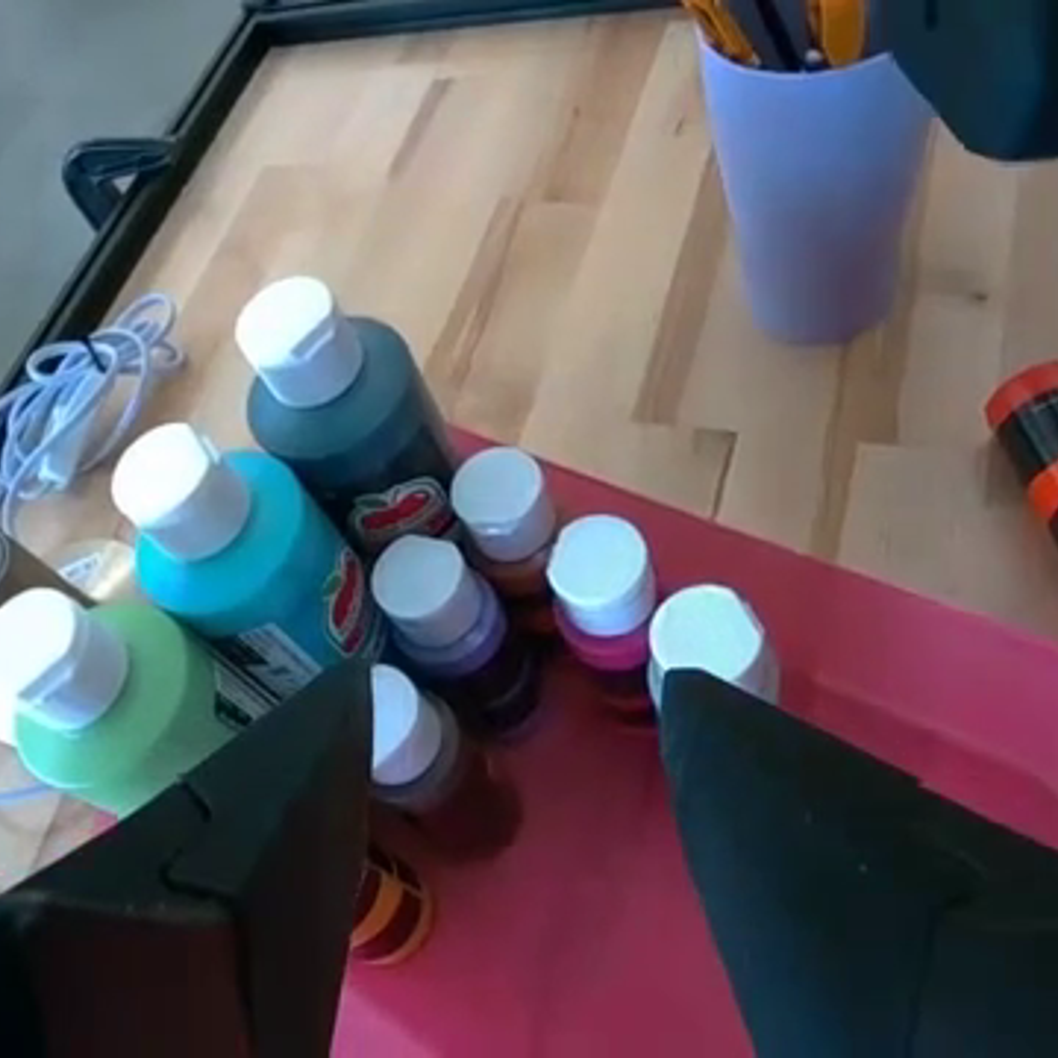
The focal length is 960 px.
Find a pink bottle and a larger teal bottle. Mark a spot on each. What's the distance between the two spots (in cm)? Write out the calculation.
Pink bottle: at (603, 583), depth ≈ 24.7 cm
Larger teal bottle: at (251, 568), depth ≈ 23.9 cm
Offset in the image plane ≈ 9.0 cm
Depth offset = 24.7 - 23.9 = 0.8 cm
Total distance = √(offset in the image plane² + depth offset²) = √(9.0² + 0.8²) = 9.0 cm
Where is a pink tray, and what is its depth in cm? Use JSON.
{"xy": [562, 968], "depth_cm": 29.6}
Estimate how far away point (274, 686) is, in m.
0.276
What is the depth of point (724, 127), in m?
0.316
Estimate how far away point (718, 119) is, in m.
0.316
